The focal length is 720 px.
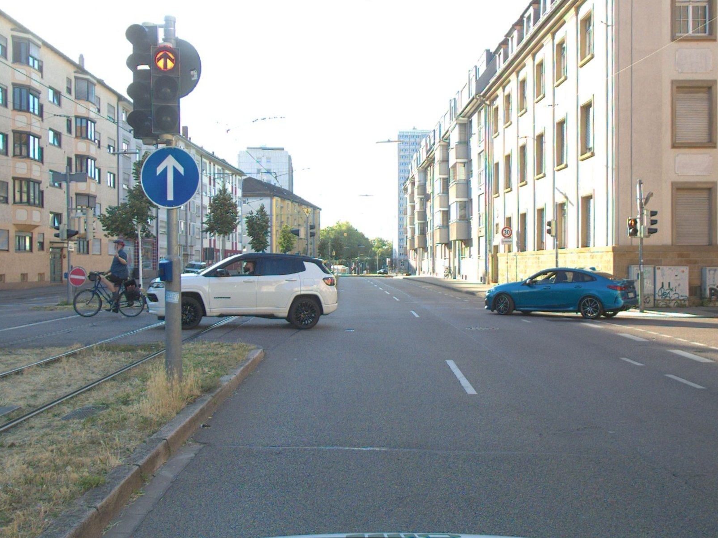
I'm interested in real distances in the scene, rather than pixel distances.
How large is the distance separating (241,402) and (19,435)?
7.72ft

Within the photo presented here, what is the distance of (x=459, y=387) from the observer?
896cm

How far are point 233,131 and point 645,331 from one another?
13749 millimetres

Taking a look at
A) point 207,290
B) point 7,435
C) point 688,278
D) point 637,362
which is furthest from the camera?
point 688,278

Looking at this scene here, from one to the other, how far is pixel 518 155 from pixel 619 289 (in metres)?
19.6

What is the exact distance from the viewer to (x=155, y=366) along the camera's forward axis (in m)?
10.0

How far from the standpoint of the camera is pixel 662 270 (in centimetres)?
2467

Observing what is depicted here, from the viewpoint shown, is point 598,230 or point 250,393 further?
point 598,230

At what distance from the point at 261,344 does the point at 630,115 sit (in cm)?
1753

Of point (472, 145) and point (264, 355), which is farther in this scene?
point (472, 145)

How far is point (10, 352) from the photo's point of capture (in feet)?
40.0

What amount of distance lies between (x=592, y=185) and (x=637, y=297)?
8.36 meters

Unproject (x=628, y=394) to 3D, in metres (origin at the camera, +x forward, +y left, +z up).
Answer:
(8.67, -3.24, -1.43)

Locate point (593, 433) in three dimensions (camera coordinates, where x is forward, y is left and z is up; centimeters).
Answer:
(667, -217, -145)

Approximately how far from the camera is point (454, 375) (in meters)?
10.1

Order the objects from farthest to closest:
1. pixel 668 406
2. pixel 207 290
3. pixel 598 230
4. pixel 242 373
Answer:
1. pixel 598 230
2. pixel 207 290
3. pixel 242 373
4. pixel 668 406

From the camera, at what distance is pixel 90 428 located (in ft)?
20.6

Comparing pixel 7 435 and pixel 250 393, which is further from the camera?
pixel 250 393

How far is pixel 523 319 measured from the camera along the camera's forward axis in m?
19.7

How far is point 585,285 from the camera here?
20552mm

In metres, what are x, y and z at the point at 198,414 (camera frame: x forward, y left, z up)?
(6.82, 1.51, -1.30)

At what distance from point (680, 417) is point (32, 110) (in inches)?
1842

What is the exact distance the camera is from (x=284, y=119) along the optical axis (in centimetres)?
2310
